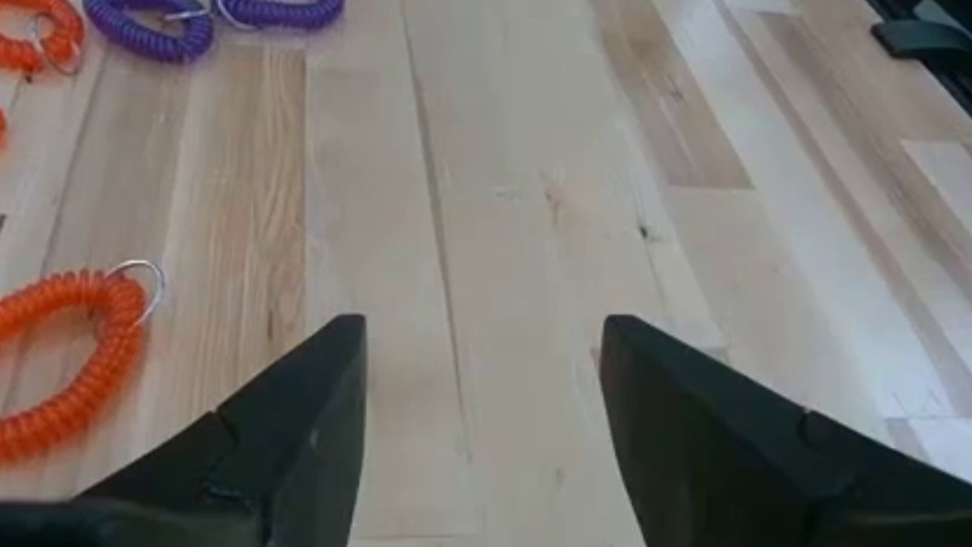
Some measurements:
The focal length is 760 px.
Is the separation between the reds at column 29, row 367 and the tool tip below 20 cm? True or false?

true

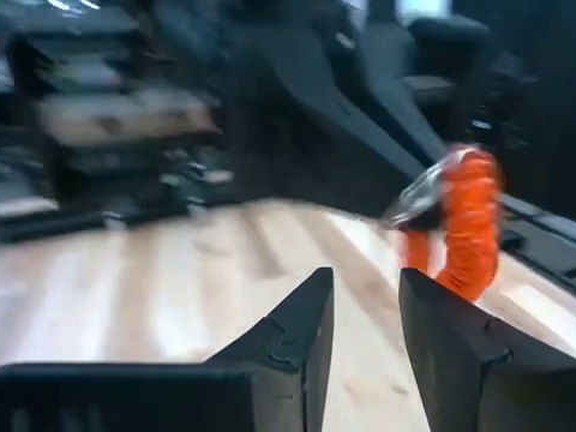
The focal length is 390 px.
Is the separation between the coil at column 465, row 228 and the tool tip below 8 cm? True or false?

true

